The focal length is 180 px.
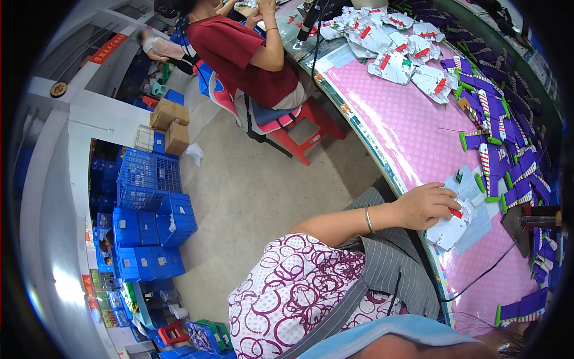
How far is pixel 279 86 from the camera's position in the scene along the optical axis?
2.060 ft

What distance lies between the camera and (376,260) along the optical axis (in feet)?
0.76

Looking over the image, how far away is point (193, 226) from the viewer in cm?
175.3

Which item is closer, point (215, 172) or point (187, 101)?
point (215, 172)

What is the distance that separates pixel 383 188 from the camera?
46.1cm

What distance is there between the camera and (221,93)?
2.261ft

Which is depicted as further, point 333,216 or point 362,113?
point 362,113

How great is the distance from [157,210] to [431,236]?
2620 millimetres

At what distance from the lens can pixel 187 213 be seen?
173.8 cm

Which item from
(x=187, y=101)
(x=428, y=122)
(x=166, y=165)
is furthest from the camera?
(x=187, y=101)

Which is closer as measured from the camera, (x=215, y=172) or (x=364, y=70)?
(x=364, y=70)

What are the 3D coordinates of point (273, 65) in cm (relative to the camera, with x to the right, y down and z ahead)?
(-5.9, -36.6, 48.1)

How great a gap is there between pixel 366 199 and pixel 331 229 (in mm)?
184

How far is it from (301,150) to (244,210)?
72.7 centimetres

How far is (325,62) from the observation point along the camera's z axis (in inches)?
17.83

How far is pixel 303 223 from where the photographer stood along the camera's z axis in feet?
1.20

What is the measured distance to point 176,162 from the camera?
2.15 metres

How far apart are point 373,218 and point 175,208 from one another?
6.438ft

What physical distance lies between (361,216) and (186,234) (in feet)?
6.56

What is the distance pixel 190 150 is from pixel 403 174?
79.52 inches

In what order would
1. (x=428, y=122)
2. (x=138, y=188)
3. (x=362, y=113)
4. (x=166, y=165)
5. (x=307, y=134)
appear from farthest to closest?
(x=166, y=165) → (x=138, y=188) → (x=307, y=134) → (x=362, y=113) → (x=428, y=122)

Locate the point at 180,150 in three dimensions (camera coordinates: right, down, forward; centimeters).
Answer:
(-148.4, -44.4, 208.4)

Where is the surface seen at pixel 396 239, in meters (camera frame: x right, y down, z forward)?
(0.234, 0.126, 0.354)
